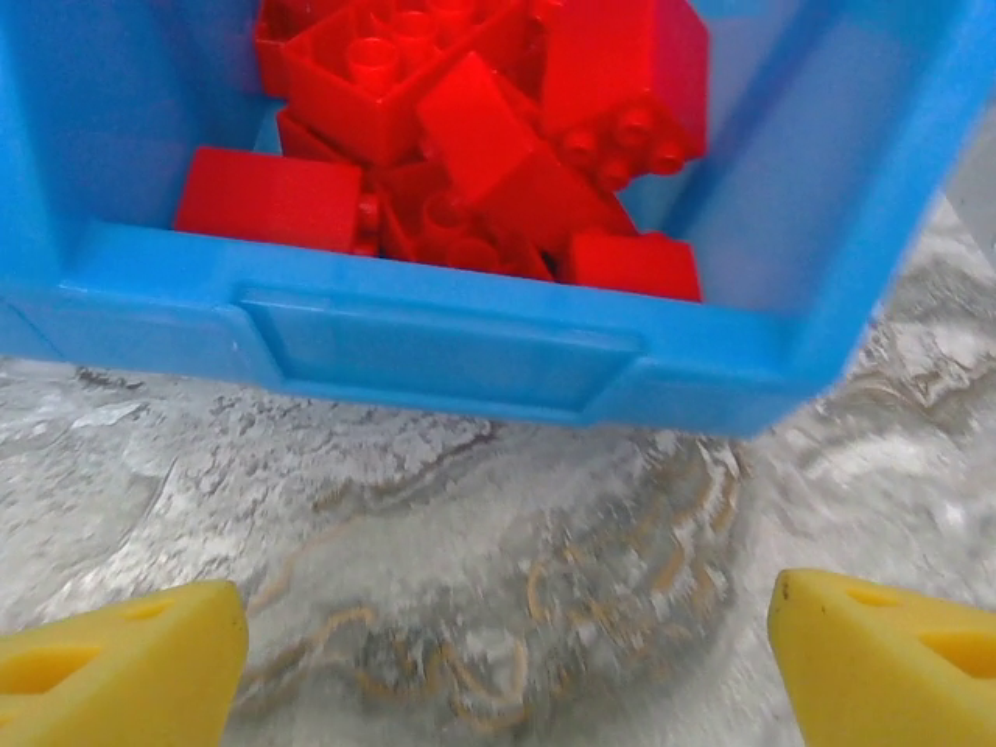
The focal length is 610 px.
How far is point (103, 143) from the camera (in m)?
0.106
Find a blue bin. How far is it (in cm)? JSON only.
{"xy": [848, 101], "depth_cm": 10.6}
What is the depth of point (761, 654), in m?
0.146
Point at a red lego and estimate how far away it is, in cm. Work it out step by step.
Location: (246, 195)
Endpoints: (185, 188), (376, 213)
Size in pixels = sqrt((376 - 185)^2 + (213 - 188)^2) = 193 px
Actual size: about 4.2 cm
Depth = focal length * actual size / size in pixels = 610 * 4.2 / 193 = 13.3 cm
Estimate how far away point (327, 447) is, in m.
0.151
